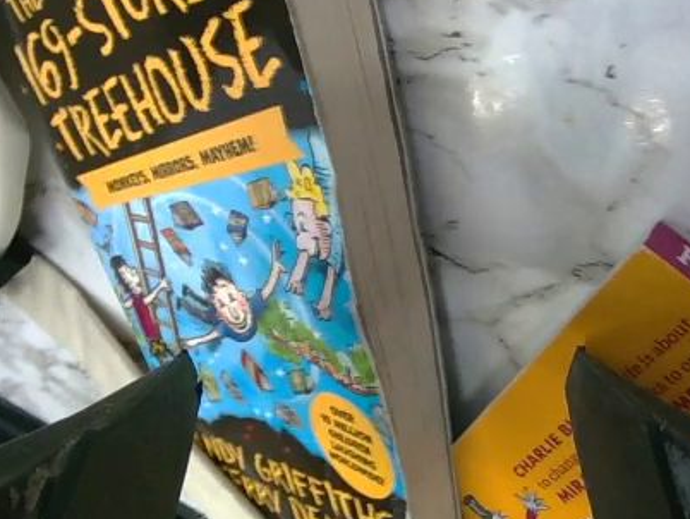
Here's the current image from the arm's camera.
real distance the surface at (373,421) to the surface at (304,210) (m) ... 0.056
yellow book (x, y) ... (548,466)
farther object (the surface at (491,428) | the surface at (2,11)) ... surface at (2,11)
